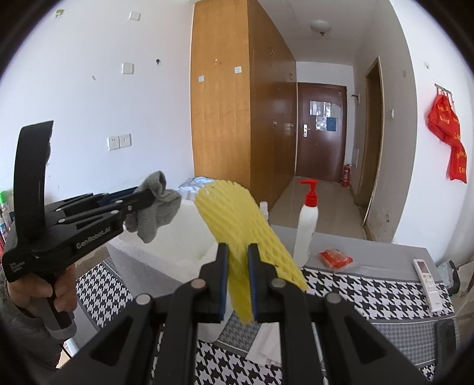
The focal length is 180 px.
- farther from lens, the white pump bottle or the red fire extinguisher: The red fire extinguisher.
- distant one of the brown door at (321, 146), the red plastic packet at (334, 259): The brown door.
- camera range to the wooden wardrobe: 1212 mm.
